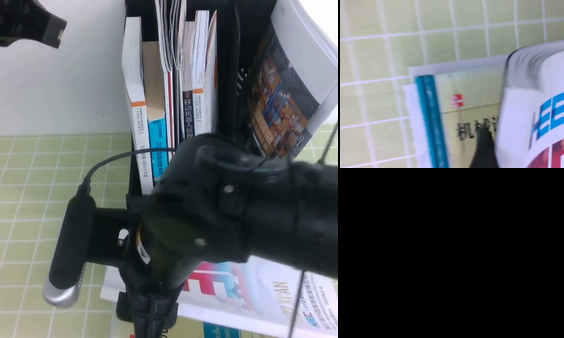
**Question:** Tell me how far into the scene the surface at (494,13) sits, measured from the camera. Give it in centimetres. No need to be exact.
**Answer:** 30 cm

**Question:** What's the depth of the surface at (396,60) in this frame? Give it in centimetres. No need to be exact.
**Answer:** 28 cm

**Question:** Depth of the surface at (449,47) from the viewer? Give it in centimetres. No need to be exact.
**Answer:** 29 cm

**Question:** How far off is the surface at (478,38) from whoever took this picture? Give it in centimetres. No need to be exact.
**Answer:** 29 cm

